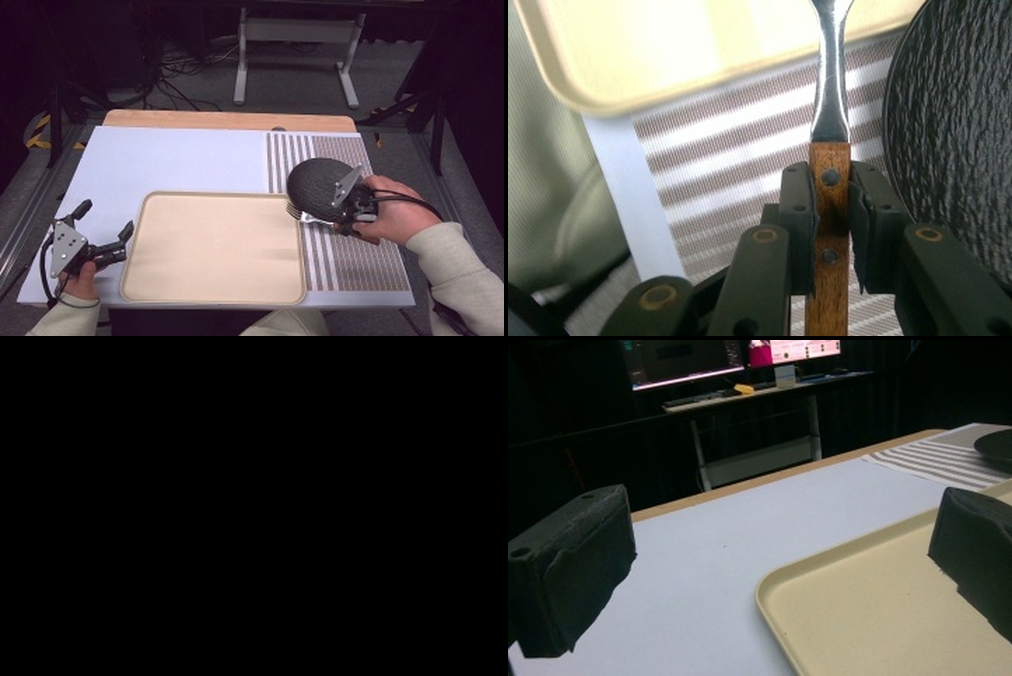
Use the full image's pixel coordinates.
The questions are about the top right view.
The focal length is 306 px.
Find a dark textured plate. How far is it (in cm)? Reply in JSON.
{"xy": [1009, 126], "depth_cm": 18.9}
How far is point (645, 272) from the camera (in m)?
0.198
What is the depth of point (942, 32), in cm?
17.6
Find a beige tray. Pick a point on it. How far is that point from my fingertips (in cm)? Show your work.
Where the fingertips would meet: pixel (825, 185), depth ≈ 11.2 cm
Beige tray: pixel (679, 48), depth ≈ 18.9 cm
Ahead = object depth - fingertip depth = 18.9 - 11.2 = 7.7 cm
Right of the fingertips ≈ -8.5 cm
Down from the fingertips ≈ -8.1 cm
Total distance = sqrt(ahead^2 + right^2 + down^2) = sqrt(7.7^2 + (-8.5)^2 + (-8.1)^2) = 14.0 cm
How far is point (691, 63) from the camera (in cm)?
19.0
